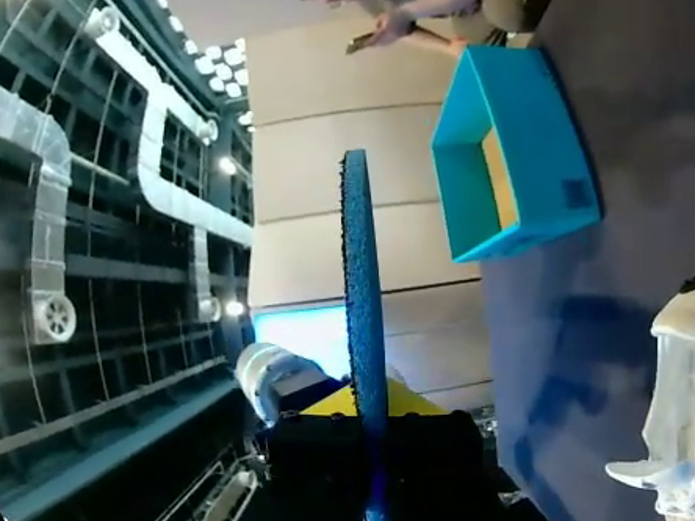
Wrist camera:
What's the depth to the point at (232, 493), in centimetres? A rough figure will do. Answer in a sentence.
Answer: The point at (232, 493) sits 564 centimetres from the camera.
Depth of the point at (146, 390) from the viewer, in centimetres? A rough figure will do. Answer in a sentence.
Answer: The camera is separated from the point at (146, 390) by 477 centimetres.
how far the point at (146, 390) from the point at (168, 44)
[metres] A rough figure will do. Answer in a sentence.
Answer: Between the point at (146, 390) and the point at (168, 44), the distance is 6.30 metres.
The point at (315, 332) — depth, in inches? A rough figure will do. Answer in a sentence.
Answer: The range from the camera to the point at (315, 332) is 74 inches.
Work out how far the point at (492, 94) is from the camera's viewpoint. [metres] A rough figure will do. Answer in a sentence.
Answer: The estimated depth of the point at (492, 94) from the camera is 0.38 metres.
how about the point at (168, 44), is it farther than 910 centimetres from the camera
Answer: No.
